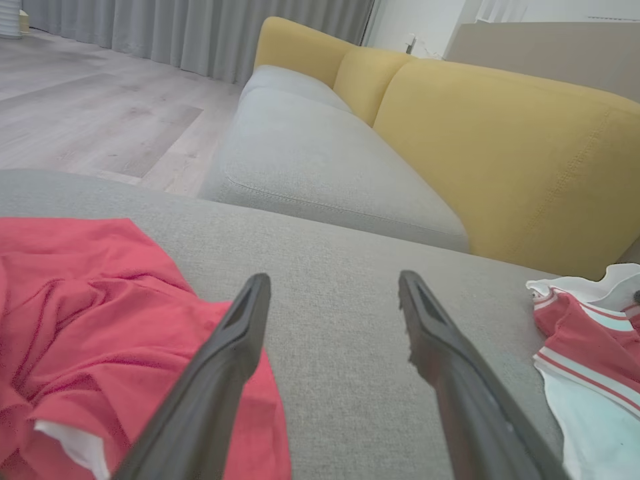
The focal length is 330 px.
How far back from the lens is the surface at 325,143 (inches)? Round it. 32 in.
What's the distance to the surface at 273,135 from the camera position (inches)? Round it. 30 in.
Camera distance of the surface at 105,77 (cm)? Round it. 217 cm.
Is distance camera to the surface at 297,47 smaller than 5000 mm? Yes.
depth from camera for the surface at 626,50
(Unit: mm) 790 mm.
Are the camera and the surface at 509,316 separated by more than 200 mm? Yes.
